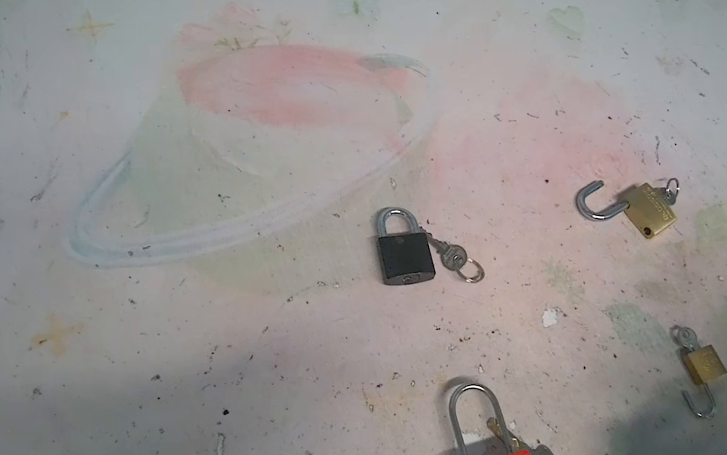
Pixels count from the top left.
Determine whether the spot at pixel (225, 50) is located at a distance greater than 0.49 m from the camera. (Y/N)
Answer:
N
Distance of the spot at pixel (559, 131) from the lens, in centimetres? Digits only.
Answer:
37.9
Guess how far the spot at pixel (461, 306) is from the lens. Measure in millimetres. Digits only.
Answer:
290
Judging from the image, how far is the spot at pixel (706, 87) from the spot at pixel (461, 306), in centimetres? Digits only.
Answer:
33.2
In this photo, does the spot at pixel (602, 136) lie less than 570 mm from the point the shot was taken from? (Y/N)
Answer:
Y
